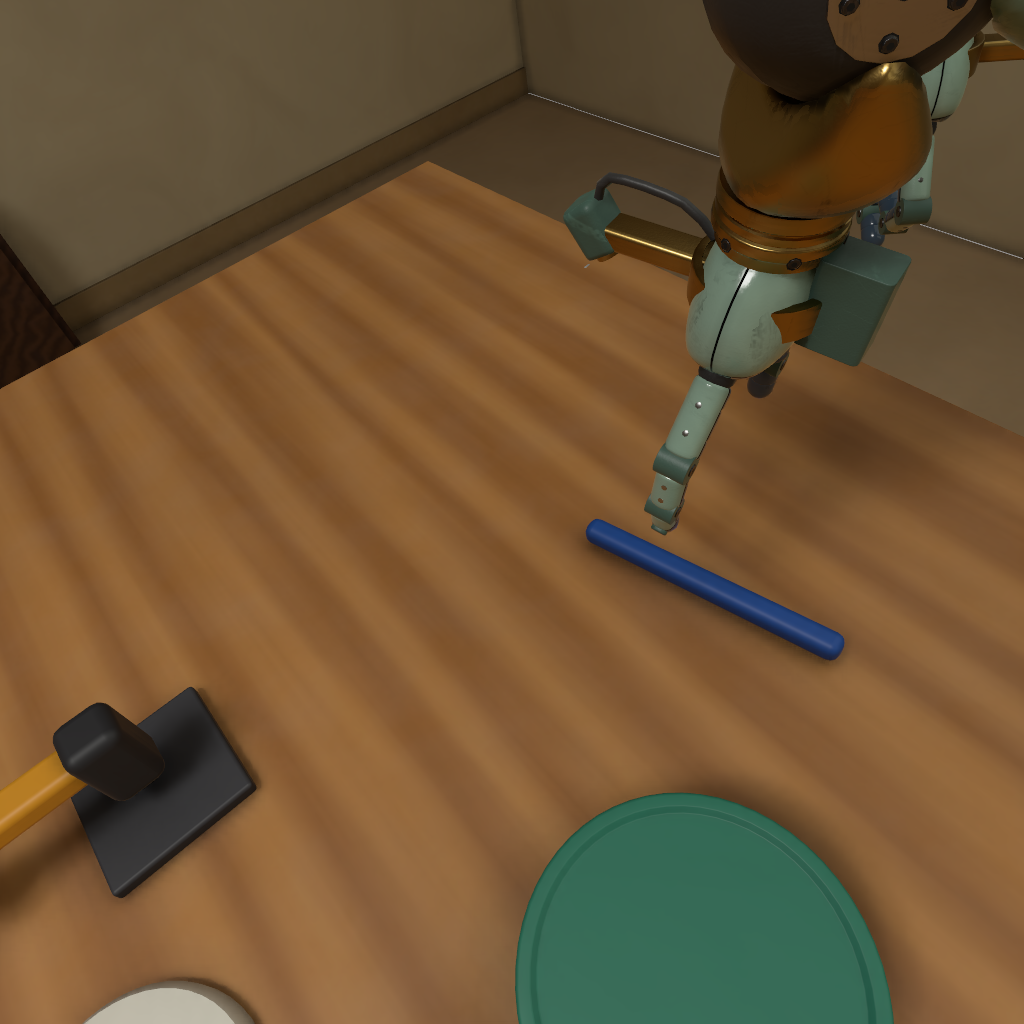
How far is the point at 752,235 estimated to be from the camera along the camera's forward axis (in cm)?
19.5

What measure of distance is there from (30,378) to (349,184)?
2.18 meters

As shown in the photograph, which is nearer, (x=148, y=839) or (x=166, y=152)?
(x=148, y=839)

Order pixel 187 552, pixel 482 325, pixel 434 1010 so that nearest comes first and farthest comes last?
pixel 434 1010, pixel 187 552, pixel 482 325

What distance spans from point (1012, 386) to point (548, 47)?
193.8 centimetres

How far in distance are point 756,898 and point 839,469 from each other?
0.25 metres

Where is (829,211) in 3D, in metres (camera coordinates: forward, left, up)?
(0.174, -0.075, 0.071)

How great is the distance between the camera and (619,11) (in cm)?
225.9

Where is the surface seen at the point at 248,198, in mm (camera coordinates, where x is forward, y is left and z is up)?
(2322, 832, 990)

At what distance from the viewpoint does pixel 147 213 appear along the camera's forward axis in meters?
2.15

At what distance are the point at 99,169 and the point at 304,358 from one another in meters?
1.95

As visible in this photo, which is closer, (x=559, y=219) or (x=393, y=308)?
(x=393, y=308)

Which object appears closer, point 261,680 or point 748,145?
point 748,145

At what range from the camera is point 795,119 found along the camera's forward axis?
0.16 metres

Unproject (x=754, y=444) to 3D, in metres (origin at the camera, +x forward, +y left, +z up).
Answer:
(0.435, -0.144, 0.040)

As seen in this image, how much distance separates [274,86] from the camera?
2.19 m

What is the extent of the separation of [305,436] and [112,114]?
2.02 m

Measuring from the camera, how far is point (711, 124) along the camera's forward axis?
224.5cm

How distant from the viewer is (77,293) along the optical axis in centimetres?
214.2

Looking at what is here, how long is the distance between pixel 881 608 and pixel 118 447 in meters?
0.49

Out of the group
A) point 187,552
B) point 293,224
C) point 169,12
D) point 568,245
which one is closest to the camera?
point 187,552

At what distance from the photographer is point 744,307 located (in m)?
0.21

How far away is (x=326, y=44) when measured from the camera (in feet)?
7.31
